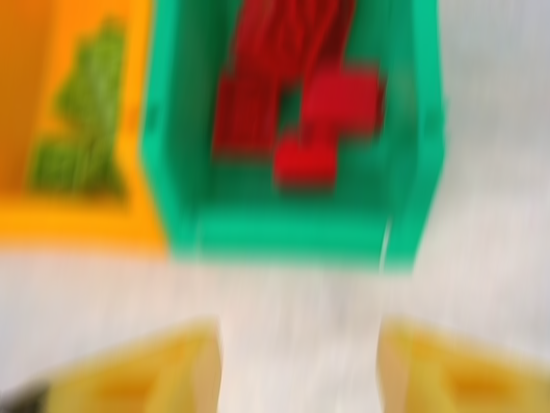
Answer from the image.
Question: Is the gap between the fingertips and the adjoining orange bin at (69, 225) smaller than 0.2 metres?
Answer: yes

